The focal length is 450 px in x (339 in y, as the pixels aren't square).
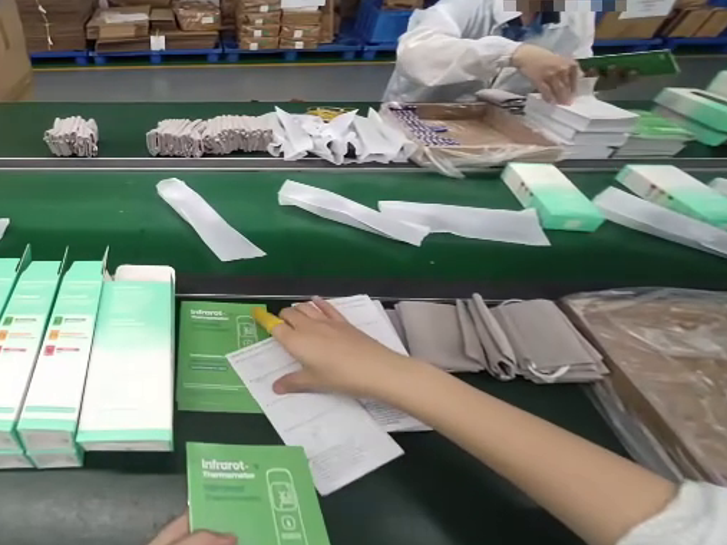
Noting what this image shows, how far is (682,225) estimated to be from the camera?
2.735 ft

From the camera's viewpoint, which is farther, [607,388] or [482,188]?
[482,188]

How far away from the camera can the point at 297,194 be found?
0.705 m

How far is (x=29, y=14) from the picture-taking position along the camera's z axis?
78.03 inches

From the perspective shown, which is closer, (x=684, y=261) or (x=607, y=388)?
(x=607, y=388)

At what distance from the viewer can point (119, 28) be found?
7.467ft

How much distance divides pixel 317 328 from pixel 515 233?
1.368ft

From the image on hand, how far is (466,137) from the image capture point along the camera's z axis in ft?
3.398

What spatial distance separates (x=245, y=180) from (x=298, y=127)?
206 millimetres

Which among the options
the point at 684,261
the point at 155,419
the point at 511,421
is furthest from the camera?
the point at 684,261

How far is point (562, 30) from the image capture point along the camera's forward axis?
117.2cm

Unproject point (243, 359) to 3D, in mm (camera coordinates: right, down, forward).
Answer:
(-125, 125, 512)

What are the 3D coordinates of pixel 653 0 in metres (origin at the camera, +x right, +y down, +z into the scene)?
(1.633, -2.089, 3.026)

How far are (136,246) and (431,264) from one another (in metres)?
0.416

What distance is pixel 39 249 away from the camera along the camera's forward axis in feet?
1.783

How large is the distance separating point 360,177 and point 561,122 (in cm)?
39.4

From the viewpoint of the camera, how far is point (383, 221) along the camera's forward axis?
0.728 metres

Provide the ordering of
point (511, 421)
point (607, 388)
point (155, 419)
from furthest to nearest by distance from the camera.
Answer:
point (607, 388), point (511, 421), point (155, 419)

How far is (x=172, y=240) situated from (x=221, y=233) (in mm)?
94

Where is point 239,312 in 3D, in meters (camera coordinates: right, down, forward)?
(-0.141, 0.069, 0.554)

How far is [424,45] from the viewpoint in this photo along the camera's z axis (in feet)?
3.070

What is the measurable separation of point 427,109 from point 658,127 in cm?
36.4
